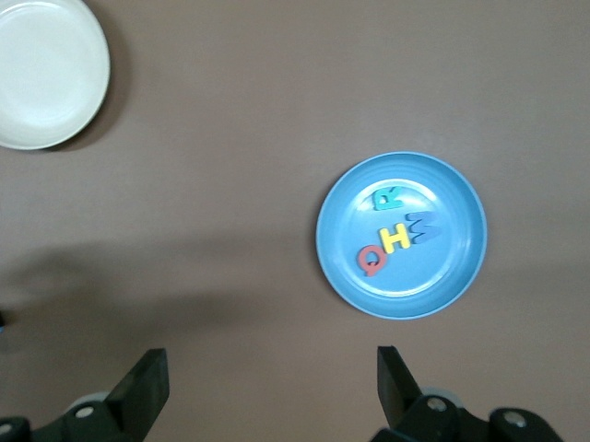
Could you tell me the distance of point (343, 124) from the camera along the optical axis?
1.433 ft

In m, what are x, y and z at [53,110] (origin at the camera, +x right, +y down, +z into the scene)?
(-0.304, -0.139, 0.440)

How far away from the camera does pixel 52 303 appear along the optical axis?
0.457 meters

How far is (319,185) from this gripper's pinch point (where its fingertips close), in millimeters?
299

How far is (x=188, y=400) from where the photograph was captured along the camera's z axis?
0.459 meters

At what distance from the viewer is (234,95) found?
438 millimetres

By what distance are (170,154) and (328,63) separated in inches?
8.88

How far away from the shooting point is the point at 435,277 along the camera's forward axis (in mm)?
434

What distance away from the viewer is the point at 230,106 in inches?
17.29

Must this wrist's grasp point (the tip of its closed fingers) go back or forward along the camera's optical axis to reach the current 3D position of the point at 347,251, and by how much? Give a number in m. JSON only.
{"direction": "forward", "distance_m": 0.272}

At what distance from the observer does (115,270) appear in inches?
17.81

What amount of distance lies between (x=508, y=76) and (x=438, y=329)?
1.056 ft

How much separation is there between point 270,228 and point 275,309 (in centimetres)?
10.3

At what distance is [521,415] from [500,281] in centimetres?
39.7

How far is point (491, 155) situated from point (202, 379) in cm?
46.1

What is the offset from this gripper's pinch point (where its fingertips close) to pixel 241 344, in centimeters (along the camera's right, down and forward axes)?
(-5.9, 9.6, 28.9)

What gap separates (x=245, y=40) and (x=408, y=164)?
249mm

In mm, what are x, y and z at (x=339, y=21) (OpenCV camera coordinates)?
(52, -245, 431)

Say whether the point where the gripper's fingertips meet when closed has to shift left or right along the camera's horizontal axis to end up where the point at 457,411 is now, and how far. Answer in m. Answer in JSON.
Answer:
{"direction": "right", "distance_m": 0.057}

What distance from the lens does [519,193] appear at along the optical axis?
1.428 feet

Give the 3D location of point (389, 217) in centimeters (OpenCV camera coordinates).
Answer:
(11.3, -0.6, 43.4)

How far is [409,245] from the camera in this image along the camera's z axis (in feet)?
1.423
